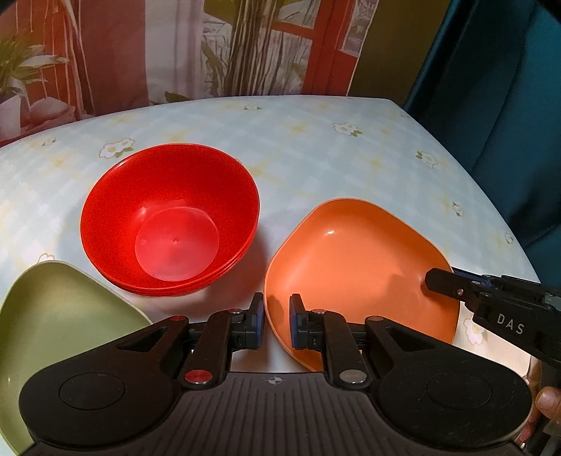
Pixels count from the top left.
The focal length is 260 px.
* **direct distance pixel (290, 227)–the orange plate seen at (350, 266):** 59 mm
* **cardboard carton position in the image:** Not visible
